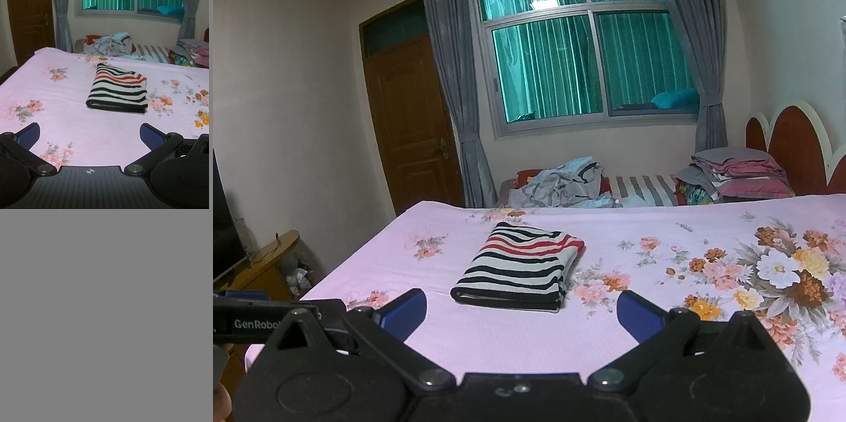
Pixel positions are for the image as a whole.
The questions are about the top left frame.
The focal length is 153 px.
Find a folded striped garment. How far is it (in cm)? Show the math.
Location: (118, 89)
Edge pixels: (92, 84), (147, 99)
Size in the image = √((147 - 92)² + (99 - 84)²) = 57 px
True size ≈ 23.3 cm
Depth = focal length · true size / size in the image = 153 · 23.3 / 57 = 62.5 cm
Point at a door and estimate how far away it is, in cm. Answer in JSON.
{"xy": [29, 11], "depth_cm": 199.2}
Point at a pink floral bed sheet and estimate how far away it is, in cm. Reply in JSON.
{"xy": [70, 114], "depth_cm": 55.1}
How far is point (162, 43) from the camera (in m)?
2.027
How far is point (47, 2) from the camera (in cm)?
188.1
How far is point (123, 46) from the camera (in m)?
1.698
